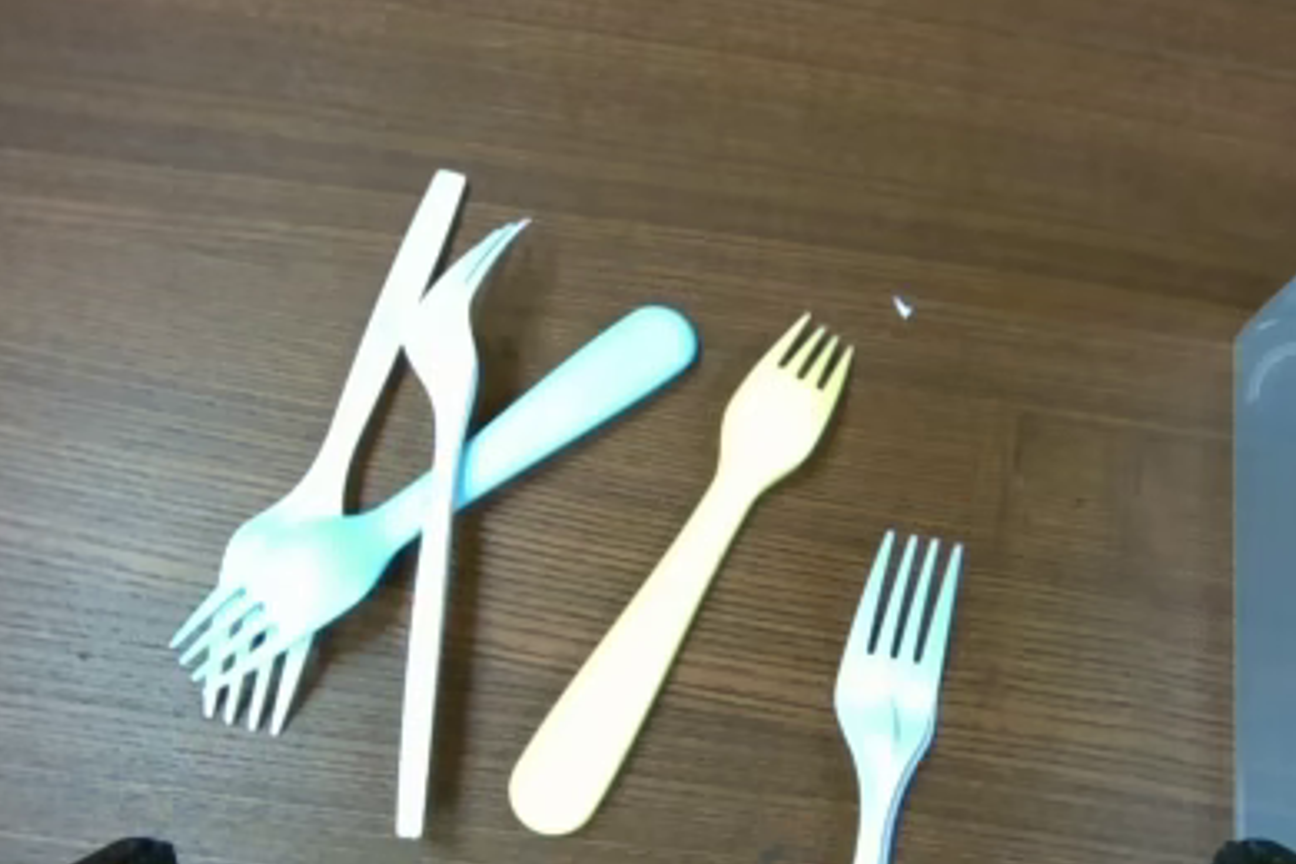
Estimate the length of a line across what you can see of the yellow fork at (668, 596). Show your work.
True span: about 15.9 cm
Edges: (529, 825), (830, 331)
Span in pixels = sqrt((830 - 529)^2 + (825 - 331)^2) = 578 px
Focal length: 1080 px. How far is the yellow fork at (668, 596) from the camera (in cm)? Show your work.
Depth = focal length * true span / span in pixels = 1080 * 15.9 / 578 = 29.7 cm
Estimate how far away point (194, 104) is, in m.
0.32
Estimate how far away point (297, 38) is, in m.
0.33
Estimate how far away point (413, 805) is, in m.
0.26
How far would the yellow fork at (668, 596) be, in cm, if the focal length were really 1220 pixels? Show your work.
Depth = focal length * true span / span in pixels = 1220 * 15.9 / 578 = 33.6 cm
